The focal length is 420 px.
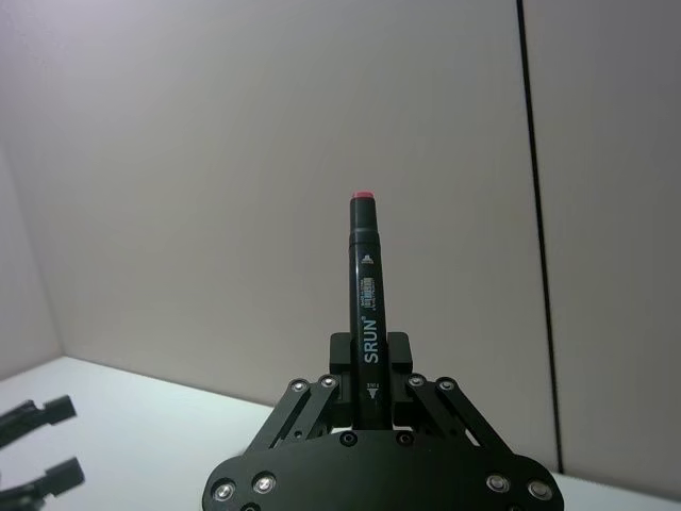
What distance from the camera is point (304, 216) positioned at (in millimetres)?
448

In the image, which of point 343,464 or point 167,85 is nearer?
point 343,464

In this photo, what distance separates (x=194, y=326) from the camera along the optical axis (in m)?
0.608

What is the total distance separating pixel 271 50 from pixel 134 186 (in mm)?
315

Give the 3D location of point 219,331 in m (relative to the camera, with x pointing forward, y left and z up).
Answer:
(0.578, 0.170, -0.105)

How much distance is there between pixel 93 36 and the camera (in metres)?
0.573

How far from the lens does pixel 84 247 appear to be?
73.2cm

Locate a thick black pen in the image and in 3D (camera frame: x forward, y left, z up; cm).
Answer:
(364, 286), at (17.0, -0.9, -1.3)

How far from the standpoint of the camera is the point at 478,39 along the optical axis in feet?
1.032

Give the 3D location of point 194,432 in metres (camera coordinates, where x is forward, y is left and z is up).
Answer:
(0.517, 0.185, -0.221)

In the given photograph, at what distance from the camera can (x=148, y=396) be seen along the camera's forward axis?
25.00 inches

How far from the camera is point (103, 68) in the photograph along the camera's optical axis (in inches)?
22.71

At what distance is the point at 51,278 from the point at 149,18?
59.5cm

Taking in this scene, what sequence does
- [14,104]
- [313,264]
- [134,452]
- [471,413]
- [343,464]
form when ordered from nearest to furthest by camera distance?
[343,464], [471,413], [313,264], [134,452], [14,104]

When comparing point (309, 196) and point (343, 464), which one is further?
point (309, 196)

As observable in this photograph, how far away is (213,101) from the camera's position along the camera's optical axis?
480 mm

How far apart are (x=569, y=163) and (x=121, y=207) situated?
60.5cm

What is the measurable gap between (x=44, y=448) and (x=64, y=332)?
0.405 metres
